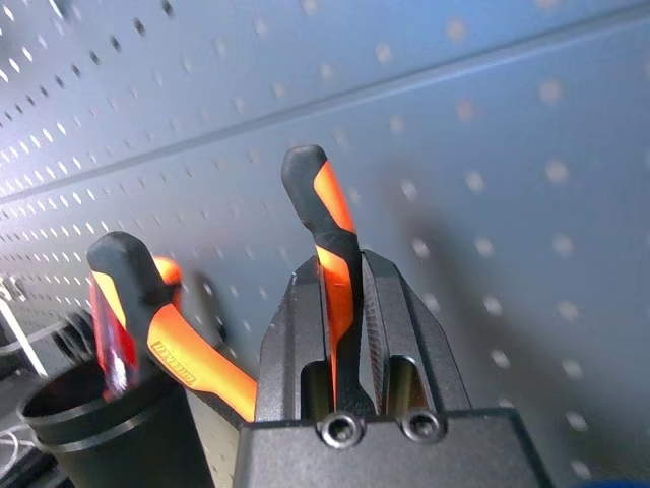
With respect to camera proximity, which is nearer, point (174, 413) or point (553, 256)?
point (553, 256)

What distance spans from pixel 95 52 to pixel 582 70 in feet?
0.77

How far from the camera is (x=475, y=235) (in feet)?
0.49

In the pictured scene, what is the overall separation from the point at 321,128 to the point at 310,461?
13.4cm

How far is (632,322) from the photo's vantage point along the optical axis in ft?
0.45

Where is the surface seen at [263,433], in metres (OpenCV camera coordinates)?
(-0.009, 0.030, 0.063)

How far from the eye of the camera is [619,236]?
125mm

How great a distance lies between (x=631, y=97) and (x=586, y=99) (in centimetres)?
1.0

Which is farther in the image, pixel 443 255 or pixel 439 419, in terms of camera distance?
pixel 443 255

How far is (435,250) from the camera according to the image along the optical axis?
16.2 centimetres

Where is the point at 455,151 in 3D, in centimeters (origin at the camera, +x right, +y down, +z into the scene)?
(4.8, -3.2, 14.1)

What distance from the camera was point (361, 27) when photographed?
0.462ft

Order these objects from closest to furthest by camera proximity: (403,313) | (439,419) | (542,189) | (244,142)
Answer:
(439,419) < (403,313) < (542,189) < (244,142)

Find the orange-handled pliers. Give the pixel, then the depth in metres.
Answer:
(320, 203), 0.112 metres

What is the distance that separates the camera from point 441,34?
0.420 ft

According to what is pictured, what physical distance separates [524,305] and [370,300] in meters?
0.08

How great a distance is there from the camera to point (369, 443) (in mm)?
61

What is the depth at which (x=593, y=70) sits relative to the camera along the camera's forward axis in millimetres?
112
